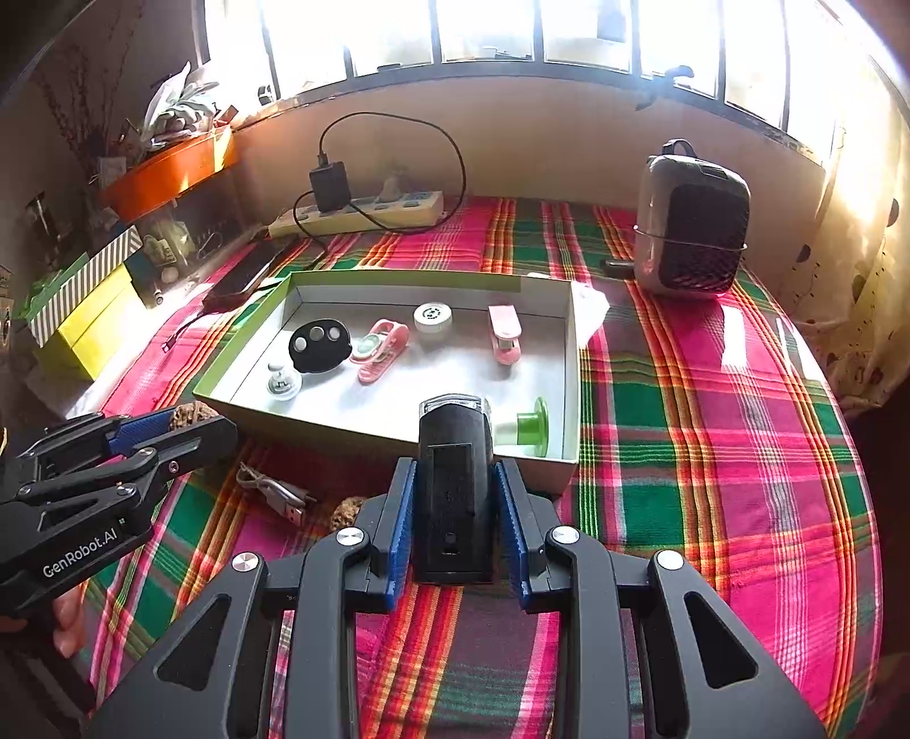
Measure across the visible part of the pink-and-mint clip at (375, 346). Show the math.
Physical span ≈ 2.7 cm
Edges: (364, 336), (392, 362)
Span in the image = √((392 - 364)² + (362 - 336)²) = 38 px
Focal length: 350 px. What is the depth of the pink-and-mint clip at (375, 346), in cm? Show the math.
Distance from the camera = focal length × physical span / span in the image = 350 × 2.7 / 38 = 24.9 cm
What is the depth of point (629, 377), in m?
0.22
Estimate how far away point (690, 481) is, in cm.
16.1
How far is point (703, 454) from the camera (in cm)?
16.9
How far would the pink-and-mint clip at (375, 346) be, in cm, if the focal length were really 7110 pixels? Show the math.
Distance from the camera = focal length × physical span / span in the image = 7110 × 2.7 / 38 = 505.2 cm
